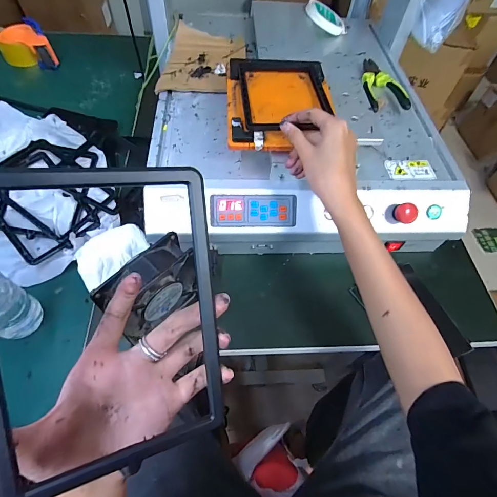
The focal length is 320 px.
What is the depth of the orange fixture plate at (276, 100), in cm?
45.1
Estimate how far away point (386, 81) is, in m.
0.56
